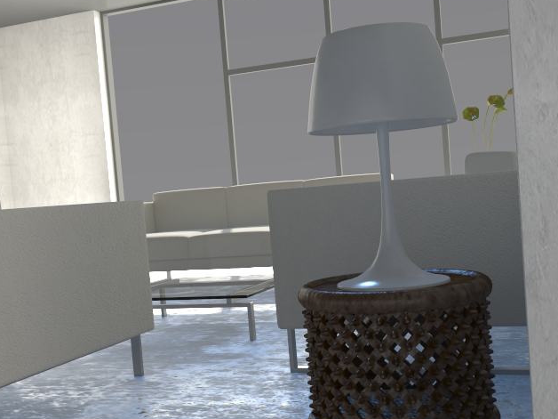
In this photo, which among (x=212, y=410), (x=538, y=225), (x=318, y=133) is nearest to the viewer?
(x=538, y=225)

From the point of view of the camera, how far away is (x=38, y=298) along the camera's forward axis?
82.0 inches

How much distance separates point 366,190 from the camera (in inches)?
92.8

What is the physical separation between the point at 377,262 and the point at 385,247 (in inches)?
1.6

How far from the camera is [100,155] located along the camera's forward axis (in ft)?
25.5

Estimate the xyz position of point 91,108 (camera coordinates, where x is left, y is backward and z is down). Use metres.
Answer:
(1.85, -7.80, -0.99)

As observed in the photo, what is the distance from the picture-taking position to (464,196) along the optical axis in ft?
7.40

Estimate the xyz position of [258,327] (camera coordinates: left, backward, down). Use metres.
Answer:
(0.09, -3.44, 0.52)

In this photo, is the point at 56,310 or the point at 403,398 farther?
the point at 56,310

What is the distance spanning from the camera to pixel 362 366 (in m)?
1.68

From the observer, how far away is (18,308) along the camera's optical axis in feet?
6.57

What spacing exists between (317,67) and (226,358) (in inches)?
53.9

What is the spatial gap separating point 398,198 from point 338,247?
235mm

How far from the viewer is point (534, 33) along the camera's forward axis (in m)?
1.13

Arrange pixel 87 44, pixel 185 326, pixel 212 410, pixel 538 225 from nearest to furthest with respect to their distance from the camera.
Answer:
pixel 538 225, pixel 212 410, pixel 185 326, pixel 87 44

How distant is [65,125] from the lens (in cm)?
792

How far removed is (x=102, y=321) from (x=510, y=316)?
1.19m

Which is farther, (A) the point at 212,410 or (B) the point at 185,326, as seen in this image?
(B) the point at 185,326

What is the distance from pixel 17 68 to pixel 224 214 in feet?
12.6

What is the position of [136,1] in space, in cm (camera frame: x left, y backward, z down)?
(135, -754, -197)

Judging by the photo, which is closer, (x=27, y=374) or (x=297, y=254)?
(x=27, y=374)

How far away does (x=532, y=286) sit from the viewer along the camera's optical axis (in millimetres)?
1144

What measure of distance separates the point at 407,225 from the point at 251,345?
990mm
